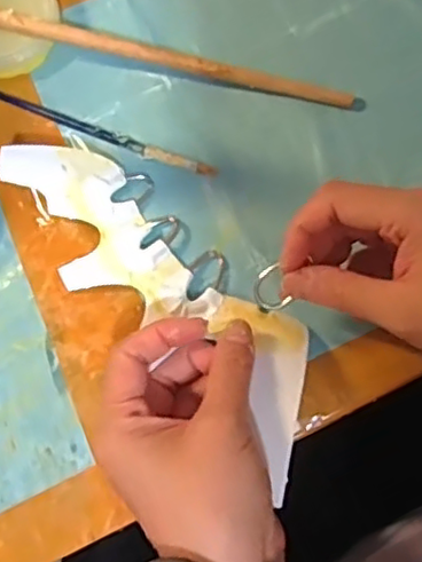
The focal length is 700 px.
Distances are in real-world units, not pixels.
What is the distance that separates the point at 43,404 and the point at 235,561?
151 millimetres

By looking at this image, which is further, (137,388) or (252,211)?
(252,211)

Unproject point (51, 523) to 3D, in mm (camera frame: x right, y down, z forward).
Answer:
(-77, 120, 380)

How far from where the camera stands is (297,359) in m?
0.350

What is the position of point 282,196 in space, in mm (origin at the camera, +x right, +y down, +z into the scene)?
(41, -48, 386)

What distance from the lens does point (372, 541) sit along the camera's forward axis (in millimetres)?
439

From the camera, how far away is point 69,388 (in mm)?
388

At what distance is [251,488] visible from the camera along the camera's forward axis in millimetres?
297

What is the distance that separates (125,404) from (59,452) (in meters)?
0.079

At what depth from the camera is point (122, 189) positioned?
1.289 ft

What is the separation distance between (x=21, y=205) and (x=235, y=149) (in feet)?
0.400

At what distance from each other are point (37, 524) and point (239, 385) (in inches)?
5.44

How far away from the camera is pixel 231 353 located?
33.1 cm

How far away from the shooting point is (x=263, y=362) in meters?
0.348

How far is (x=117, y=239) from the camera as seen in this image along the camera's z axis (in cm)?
38.6

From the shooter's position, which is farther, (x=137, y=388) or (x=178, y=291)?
(x=178, y=291)

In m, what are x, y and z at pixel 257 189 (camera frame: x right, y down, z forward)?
(0.027, -0.052, 0.388)

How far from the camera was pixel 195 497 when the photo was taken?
29.0 centimetres

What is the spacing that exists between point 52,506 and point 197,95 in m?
0.232

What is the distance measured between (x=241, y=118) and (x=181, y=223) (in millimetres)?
70
